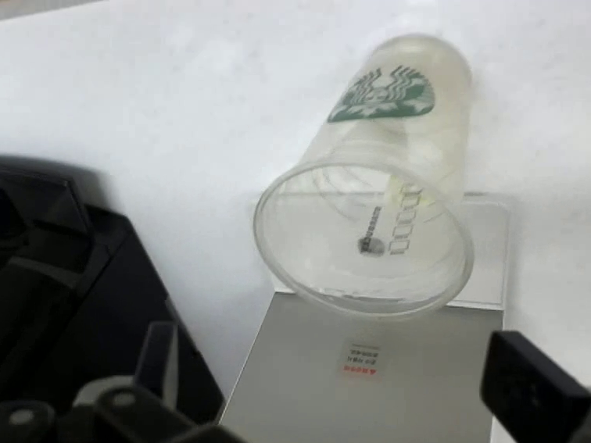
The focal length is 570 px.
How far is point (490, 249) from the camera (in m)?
0.38
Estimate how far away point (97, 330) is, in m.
0.50
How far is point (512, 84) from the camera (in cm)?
31.5
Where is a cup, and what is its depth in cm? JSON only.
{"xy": [363, 241], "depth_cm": 41.0}
